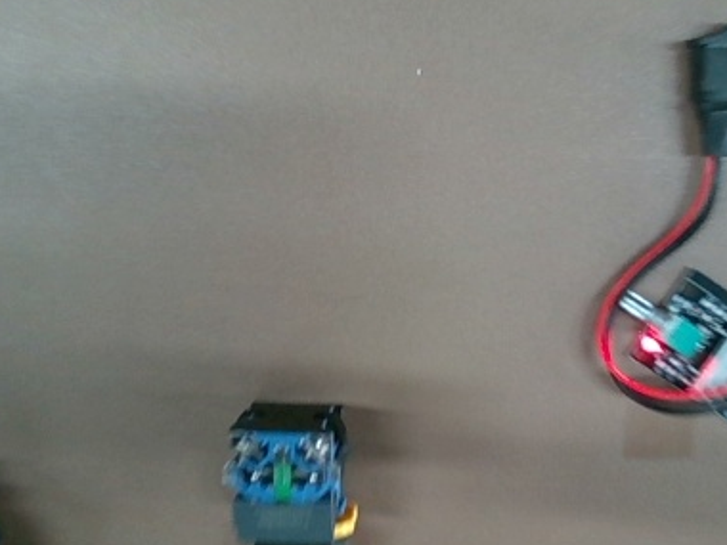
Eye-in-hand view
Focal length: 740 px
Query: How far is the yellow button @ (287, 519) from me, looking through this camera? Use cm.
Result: About 23.3 centimeters.
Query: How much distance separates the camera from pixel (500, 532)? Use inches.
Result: About 10.2 inches.
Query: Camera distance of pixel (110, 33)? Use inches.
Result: About 9.5 inches.
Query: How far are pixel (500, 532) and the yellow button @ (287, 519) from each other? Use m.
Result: About 0.078 meters.
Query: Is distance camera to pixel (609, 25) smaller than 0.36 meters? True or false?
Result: True.
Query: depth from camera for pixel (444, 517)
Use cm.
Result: About 25.9 centimeters.
